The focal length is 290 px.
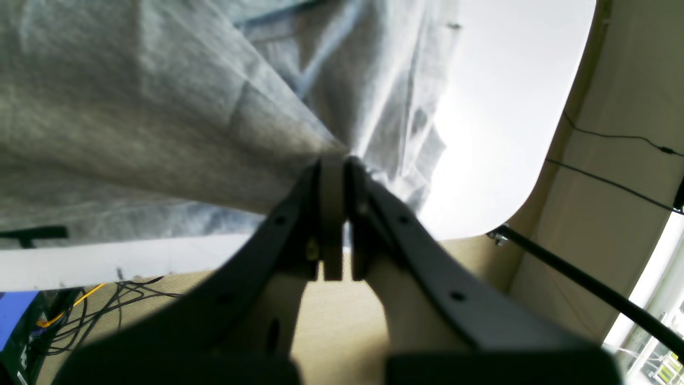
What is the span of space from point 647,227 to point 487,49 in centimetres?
120.3

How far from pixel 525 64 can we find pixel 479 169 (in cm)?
7.0

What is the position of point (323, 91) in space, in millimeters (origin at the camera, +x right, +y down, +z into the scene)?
(-10, -48, 138)

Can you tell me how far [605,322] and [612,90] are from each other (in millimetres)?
834

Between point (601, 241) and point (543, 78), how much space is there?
1209mm

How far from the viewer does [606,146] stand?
103.4 cm

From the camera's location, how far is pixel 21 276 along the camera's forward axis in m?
0.143

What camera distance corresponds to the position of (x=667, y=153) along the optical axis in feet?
2.916

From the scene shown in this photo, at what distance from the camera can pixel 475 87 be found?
0.581 ft

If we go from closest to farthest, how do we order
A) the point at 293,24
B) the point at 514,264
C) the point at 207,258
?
the point at 293,24
the point at 207,258
the point at 514,264

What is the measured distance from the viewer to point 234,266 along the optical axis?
0.066 metres

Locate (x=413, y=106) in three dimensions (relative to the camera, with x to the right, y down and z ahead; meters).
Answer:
(0.039, -0.048, 0.163)

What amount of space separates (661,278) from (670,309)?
0.154 m

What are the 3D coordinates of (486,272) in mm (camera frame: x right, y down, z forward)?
(656, 366, 1347)

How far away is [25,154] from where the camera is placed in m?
0.119

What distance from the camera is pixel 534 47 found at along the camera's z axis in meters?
0.176

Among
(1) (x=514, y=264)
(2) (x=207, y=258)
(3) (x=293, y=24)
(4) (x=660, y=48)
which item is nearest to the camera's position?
(3) (x=293, y=24)

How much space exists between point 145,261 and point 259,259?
12.7cm

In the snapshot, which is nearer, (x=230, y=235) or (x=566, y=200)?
(x=230, y=235)

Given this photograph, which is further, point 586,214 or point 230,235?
point 586,214

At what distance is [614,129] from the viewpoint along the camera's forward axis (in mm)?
1012

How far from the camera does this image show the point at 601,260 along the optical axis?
41.59 inches

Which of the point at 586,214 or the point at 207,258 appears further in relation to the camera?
the point at 586,214
